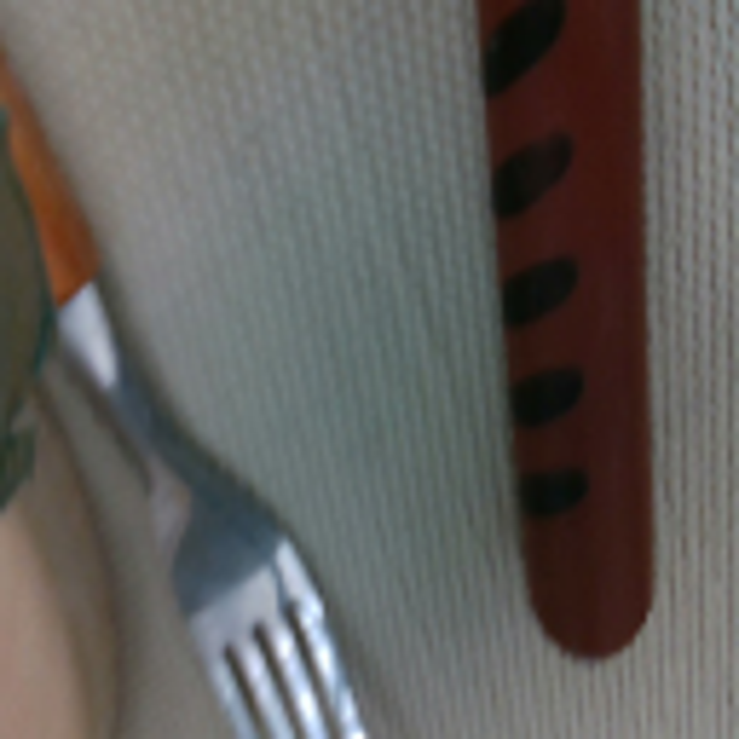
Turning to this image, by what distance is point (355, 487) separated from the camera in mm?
119

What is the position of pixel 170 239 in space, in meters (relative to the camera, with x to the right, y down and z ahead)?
(-0.030, -0.016, 0.107)

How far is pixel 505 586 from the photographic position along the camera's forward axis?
12.4 cm

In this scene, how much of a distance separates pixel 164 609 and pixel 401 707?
45 mm

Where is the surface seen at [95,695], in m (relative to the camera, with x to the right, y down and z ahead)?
(-0.047, 0.041, 0.122)

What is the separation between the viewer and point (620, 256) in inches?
3.67

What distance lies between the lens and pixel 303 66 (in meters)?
0.099

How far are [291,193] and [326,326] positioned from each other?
1.6cm

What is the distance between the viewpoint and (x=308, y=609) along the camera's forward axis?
0.408ft

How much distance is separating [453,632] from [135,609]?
0.186ft

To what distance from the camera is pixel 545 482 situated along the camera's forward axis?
10.5 cm

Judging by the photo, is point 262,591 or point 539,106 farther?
point 262,591

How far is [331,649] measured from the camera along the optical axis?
12.7cm

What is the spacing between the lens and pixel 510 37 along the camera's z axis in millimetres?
87

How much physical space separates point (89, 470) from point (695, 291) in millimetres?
98

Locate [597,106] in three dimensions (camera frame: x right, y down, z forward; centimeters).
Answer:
(2.8, -2.5, 8.7)

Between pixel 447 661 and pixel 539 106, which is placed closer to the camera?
pixel 539 106

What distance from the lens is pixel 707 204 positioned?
102 millimetres

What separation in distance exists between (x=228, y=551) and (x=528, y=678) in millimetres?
57

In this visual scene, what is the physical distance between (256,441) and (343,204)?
33 mm
